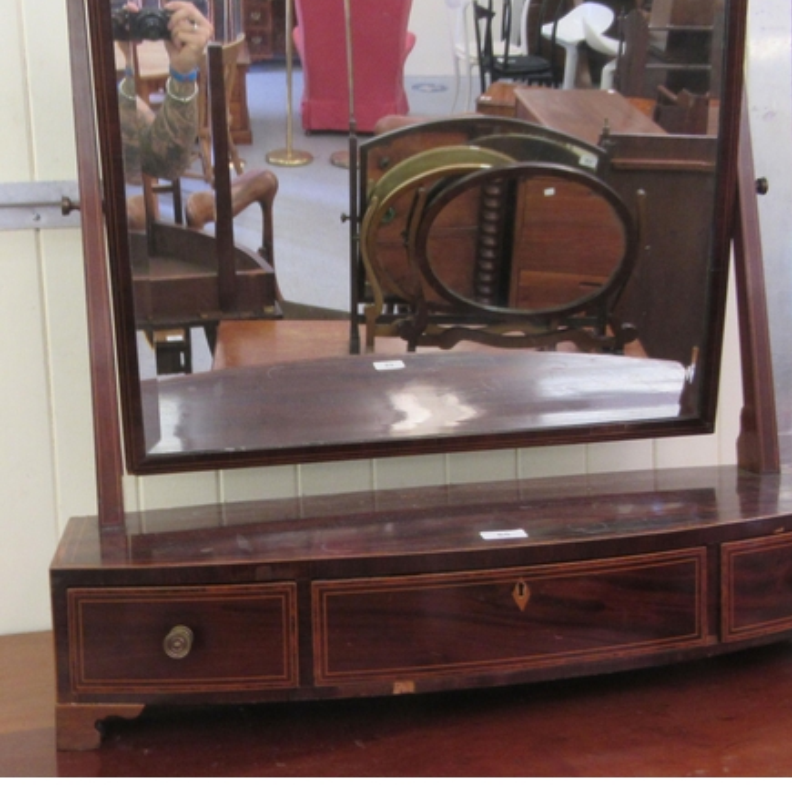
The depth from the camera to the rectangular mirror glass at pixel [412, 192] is 47.5 in.
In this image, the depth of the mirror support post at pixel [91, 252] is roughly 45.4 in.
